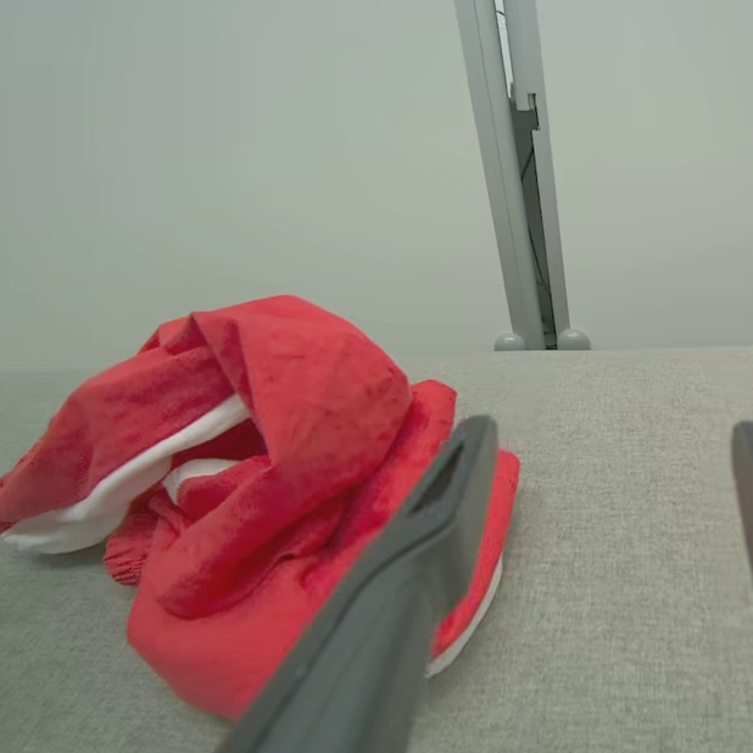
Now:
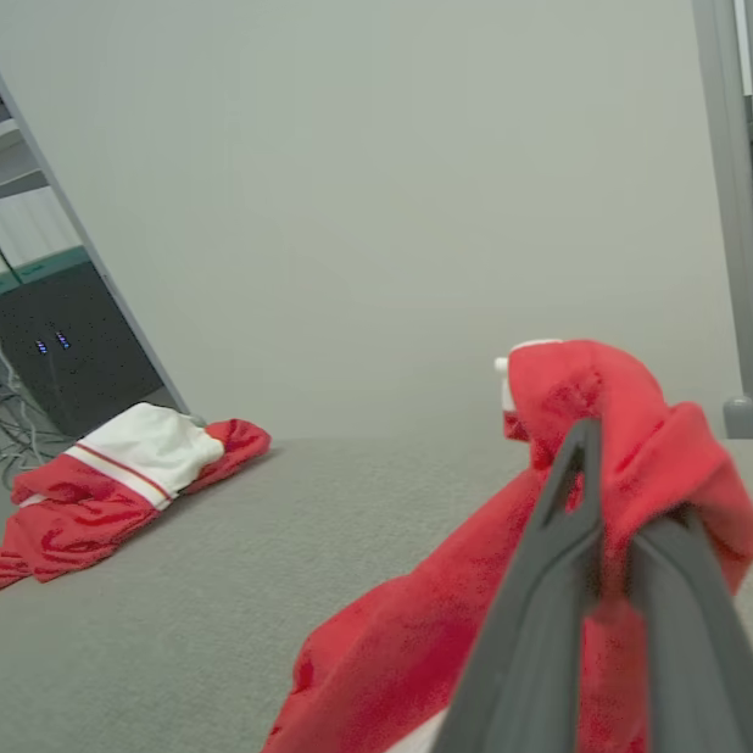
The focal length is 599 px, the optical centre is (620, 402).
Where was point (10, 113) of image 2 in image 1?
out of view
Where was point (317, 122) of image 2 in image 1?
[20, 15]
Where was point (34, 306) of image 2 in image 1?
out of view
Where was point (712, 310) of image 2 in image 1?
[478, 247]
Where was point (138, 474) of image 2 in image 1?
out of view
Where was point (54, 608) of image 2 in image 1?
out of view
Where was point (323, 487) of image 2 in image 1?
[6, 410]
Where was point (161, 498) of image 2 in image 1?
out of view
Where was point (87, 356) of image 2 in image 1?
out of view
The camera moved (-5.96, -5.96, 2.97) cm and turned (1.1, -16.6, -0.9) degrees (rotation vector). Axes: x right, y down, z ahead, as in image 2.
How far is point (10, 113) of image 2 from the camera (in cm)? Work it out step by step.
Match in image 1: out of view, so can't triangulate
Estimated depth ≈ 85.5 cm
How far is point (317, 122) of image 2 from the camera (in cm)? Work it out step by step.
Match in image 1: (20, 15)
Lens distortion: too large to triangulate
Estimated depth ≈ 70.1 cm
